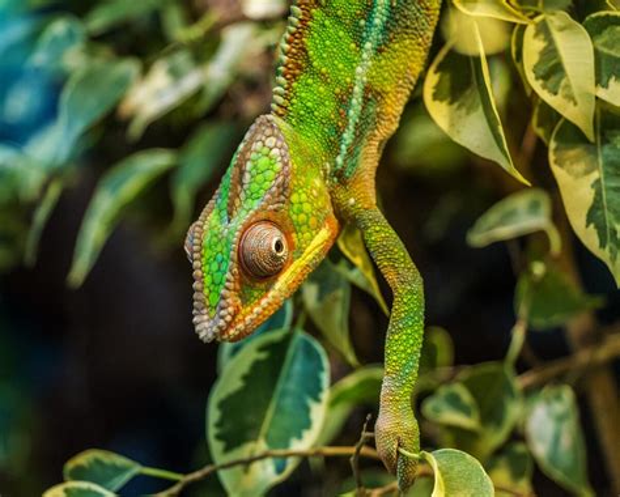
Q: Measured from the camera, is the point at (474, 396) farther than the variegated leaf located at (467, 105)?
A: yes
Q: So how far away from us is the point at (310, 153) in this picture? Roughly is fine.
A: about 324mm
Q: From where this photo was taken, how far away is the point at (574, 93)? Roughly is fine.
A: about 305mm
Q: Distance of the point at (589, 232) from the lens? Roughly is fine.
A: about 312mm
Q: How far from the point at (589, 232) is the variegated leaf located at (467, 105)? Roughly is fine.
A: about 43mm
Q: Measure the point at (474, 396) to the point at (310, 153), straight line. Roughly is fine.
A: about 119mm
